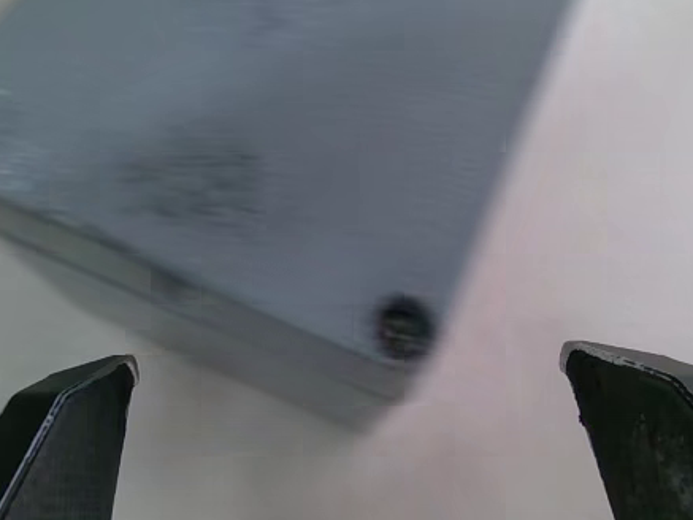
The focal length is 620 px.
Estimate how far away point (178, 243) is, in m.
0.081
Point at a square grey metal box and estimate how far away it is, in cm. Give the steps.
Position in the image: (259, 138)
Opposite edges: (10, 8), (489, 194)
Size in the image = sqrt((489 - 10)^2 + (194 - 8)^2) = 514 px
Physical size ≈ 7.5 cm
Distance = focal length * physical size / size in the image = 620 * 7.5 / 514 = 9.0 cm
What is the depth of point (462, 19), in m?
0.095
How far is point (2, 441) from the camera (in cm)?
6.7
